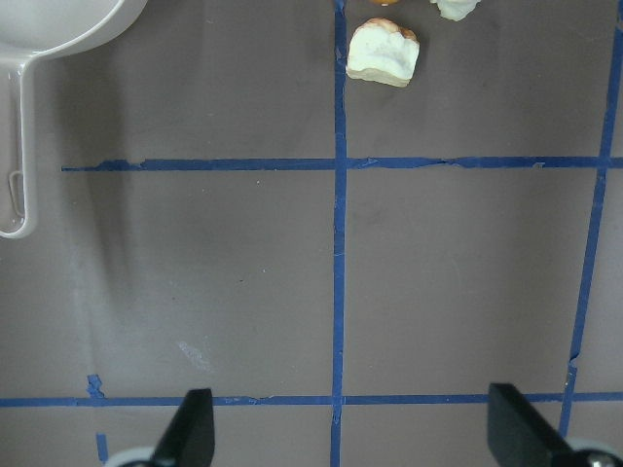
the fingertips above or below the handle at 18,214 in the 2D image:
Below.
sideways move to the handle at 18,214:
Left 0.255m.
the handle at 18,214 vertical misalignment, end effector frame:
Up 0.050m.
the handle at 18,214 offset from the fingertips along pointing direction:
0.216m.
